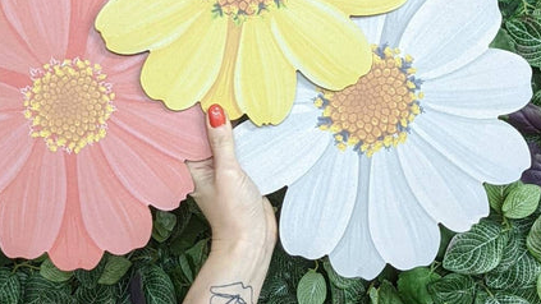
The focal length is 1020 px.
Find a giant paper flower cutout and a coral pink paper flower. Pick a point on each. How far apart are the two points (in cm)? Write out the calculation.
Giant paper flower cutout: at (399, 132), depth ≈ 91.3 cm
Coral pink paper flower: at (46, 114), depth ≈ 91.5 cm
Gap in the image plane ≈ 31.7 cm
Depth gap = 91.5 - 91.3 = 0.2 cm
Total distance = √(gap in the image plane² + depth gap²) = √(31.7² + 0.2²) = 31.7 cm
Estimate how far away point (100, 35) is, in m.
0.91
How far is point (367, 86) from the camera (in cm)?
91.0
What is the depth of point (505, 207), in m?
0.98
